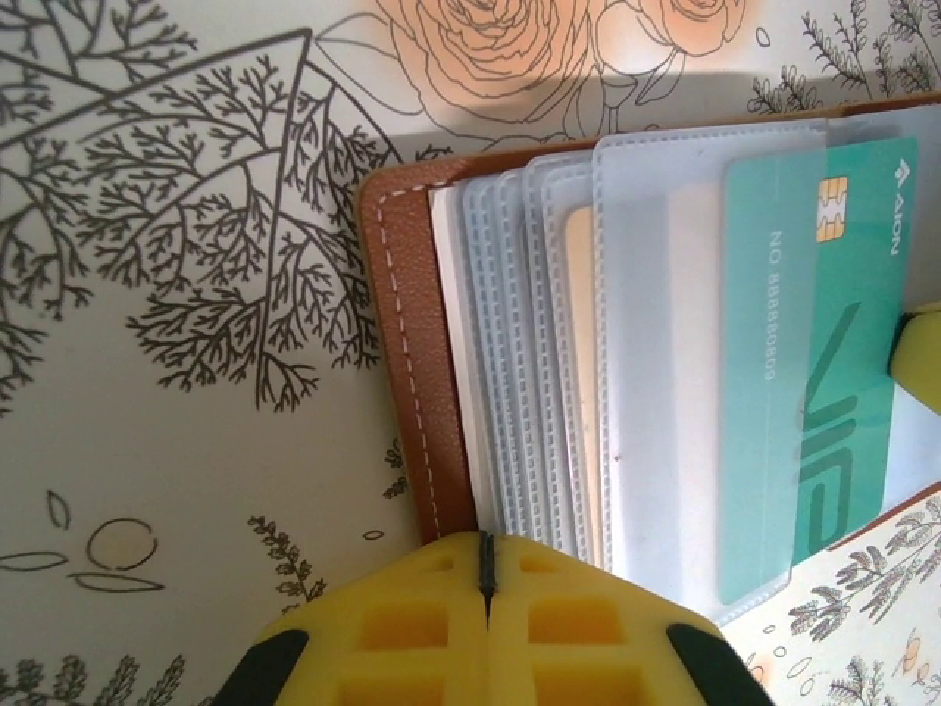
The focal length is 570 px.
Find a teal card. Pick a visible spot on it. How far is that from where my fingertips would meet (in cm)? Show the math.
Where the fingertips would meet: pixel (486, 563), depth ≈ 9.4 cm
Teal card: pixel (868, 190), depth ≈ 10.6 cm
Forward = object depth - fingertip depth = 10.6 - 9.4 = 1.2 cm
Right of the fingertips ≈ 7.2 cm
Down from the fingertips ≈ -6.5 cm
Distance = √(forward² + right² + down²) = √(1.2² + 7.2² + (-6.5)²) = 9.8 cm
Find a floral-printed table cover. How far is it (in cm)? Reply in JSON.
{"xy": [203, 474], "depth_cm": 7.4}
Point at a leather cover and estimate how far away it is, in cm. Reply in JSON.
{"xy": [397, 236], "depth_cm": 7.4}
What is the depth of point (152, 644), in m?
0.075
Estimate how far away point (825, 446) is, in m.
0.117
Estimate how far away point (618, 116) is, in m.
0.096
